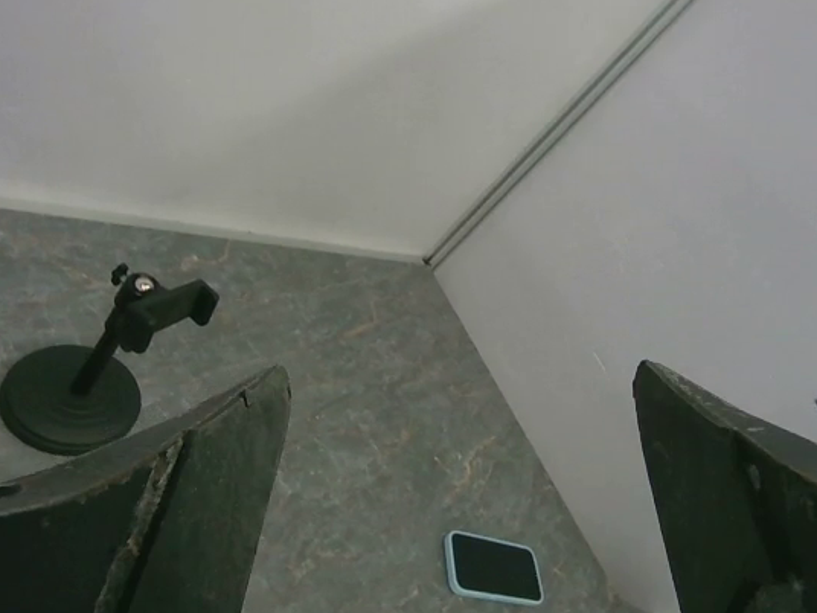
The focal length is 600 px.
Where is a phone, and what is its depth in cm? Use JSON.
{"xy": [486, 568], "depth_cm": 74.7}
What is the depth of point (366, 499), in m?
0.703
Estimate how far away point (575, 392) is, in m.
1.008
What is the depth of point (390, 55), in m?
0.766
